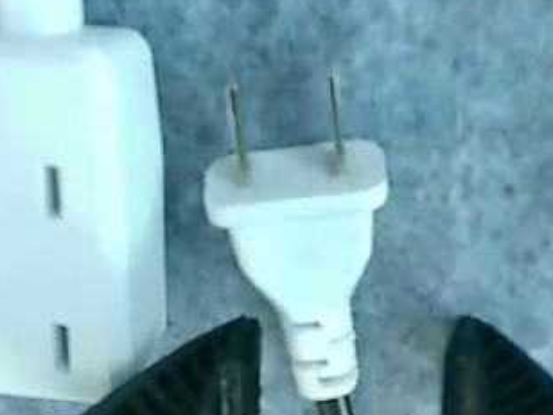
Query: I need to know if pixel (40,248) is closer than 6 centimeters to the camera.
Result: No
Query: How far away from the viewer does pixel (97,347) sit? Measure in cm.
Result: 12.1 centimeters
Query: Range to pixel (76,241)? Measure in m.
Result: 0.115 meters
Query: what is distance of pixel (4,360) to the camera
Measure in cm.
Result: 12.6 centimeters
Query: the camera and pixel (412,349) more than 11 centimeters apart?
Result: Yes
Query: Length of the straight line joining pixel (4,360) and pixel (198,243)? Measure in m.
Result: 0.035 meters
